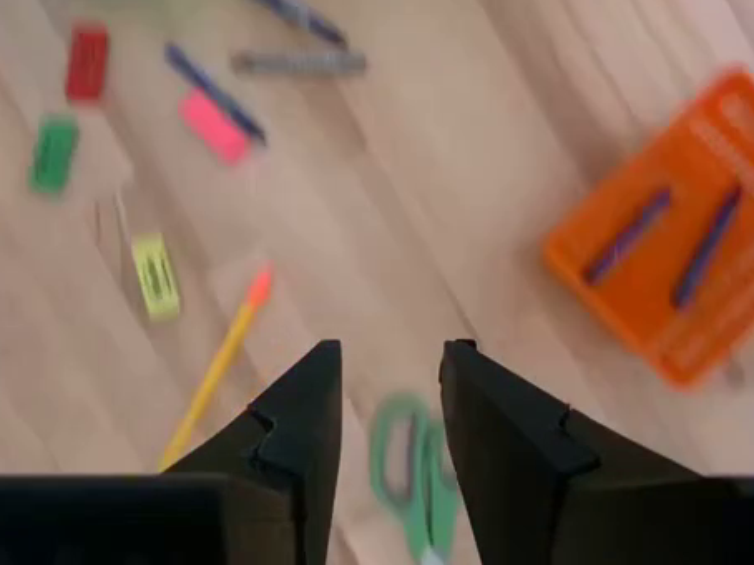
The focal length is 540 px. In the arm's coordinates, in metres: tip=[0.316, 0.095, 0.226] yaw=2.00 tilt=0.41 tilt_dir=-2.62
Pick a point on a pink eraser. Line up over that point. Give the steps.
Pink eraser: at (205, 117)
Where the gripper would land: (378, 317)
Offset right in the image ≈ -0.111 m
Offset up in the image ≈ 0.129 m
Image right, in the arm's axes = (cos(yaw), sin(yaw)) = (cos(2.00), sin(2.00)) = (-0.416, 0.909)
Image up, in the arm's axes = (-sin(yaw), cos(yaw)) = (-0.909, -0.416)
Move = offset right · image right + offset up · image up = -0.111 · (-0.416, 0.909) + 0.129 · (-0.909, -0.416) = (-0.071, -0.155) m
Target = tip + move = (0.316, 0.095) + (-0.071, -0.155) = (0.245, -0.060) m
Length of the move = √((-0.071)² + (-0.155)²) = 0.170 m
Lined up to begin with (within 0.02 m)? 0.170 ≥ 0.02, so no
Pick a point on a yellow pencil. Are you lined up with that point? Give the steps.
Yellow pencil: at (263, 281)
Where the gripper would land: (378, 317)
Offset right in the image ≈ -0.073 m
Offset up in the image ≈ 0.023 m
Image right, in the arm's axes = (cos(yaw), sin(yaw)) = (cos(2.00), sin(2.00)) = (-0.416, 0.909)
Image up, in the arm's axes = (-sin(yaw), cos(yaw)) = (-0.909, -0.416)
Move = offset right · image right + offset up · image up = -0.073 · (-0.416, 0.909) + 0.023 · (-0.909, -0.416) = (0.009, -0.076) m
Target = tip + move = (0.316, 0.095) + (0.009, -0.076) = (0.325, 0.019) m
Length of the move = √(0.009² + (-0.076)²) = 0.077 m
Lined up (within 0.02 m)? 0.077 ≥ 0.02, so no
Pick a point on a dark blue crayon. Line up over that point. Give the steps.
Dark blue crayon: at (691, 280)
Where the gripper would land: (378, 317)
Offset right in the image ≈ 0.200 m
Offset up in the image ≈ 0.024 m
Image right, in the arm's axes = (cos(yaw), sin(yaw)) = (cos(2.00), sin(2.00)) = (-0.416, 0.909)
Image up, in the arm's axes = (-sin(yaw), cos(yaw)) = (-0.909, -0.416)
Move = offset right · image right + offset up · image up = 0.200 · (-0.416, 0.909) + 0.024 · (-0.909, -0.416) = (-0.105, 0.172) m
Target = tip + move = (0.316, 0.095) + (-0.105, 0.172) = (0.211, 0.267) m
Length of the move = √((-0.105)² + 0.172²) = 0.202 m
Lined up to begin with (within 0.02 m)? 0.202 ≥ 0.02, so no
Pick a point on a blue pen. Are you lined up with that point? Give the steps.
Blue pen: at (186, 67)
Where the gripper would land: (378, 317)
Offset right in the image ≈ -0.125 m
Offset up in the image ≈ 0.163 m
Image right, in the arm's axes = (cos(yaw), sin(yaw)) = (cos(2.00), sin(2.00)) = (-0.416, 0.909)
Image up, in the arm's axes = (-sin(yaw), cos(yaw)) = (-0.909, -0.416)
Move = offset right · image right + offset up · image up = -0.125 · (-0.416, 0.909) + 0.163 · (-0.909, -0.416) = (-0.096, -0.181) m
Target = tip + move = (0.316, 0.095) + (-0.096, -0.181) = (0.220, -0.086) m
Length of the move = √((-0.096)² + (-0.181)²) = 0.205 m
Lined up (within 0.02 m)? 0.205 ≥ 0.02, so no
